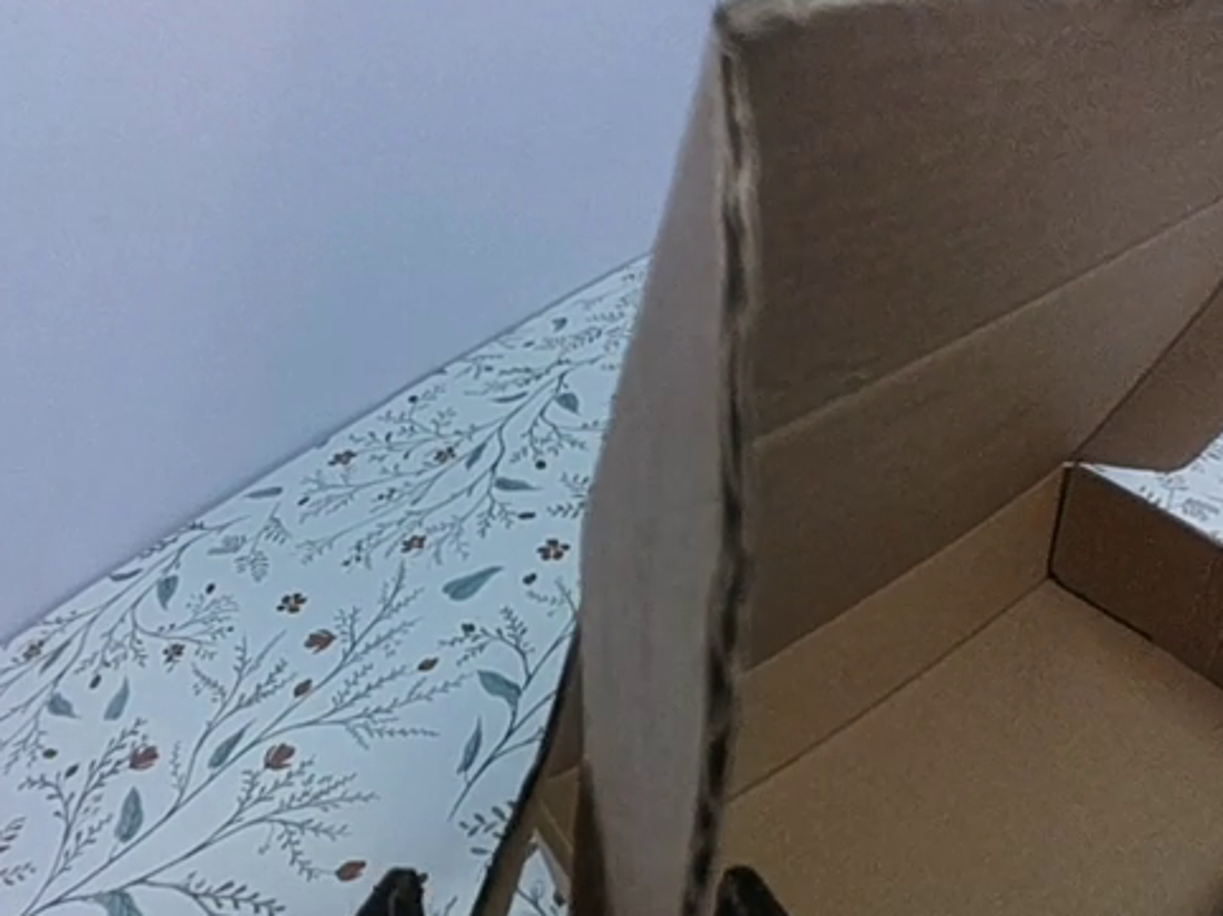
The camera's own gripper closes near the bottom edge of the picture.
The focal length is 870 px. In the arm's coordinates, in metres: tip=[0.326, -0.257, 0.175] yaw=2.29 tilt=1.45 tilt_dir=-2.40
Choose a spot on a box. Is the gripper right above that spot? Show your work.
Box: at (1041, 757)
Going straight down, the gripper lands: below the picture
Gap right in the picture ≈ 0.149 m
Gap up in the picture ≈ 0.128 m
Picture right, in the arm's axes = (cos(yaw), sin(yaw)) = (cos(2.29), sin(2.29)) = (-0.659, 0.752)
Picture up, in the arm's axes = (-sin(yaw), cos(yaw)) = (-0.752, -0.659)
Move = gap right × picture right + gap up × picture up = 0.149 × (-0.659, 0.752) + 0.128 × (-0.752, -0.659) = (-0.194, 0.028) m
Target = tip + move = (0.326, -0.257) + (-0.194, 0.028) = (0.132, -0.229) m
Distance to move = √((-0.194)² + 0.028²) = 0.196 m
Lined up (within 0.02 m)? 0.196 ≥ 0.02, so no
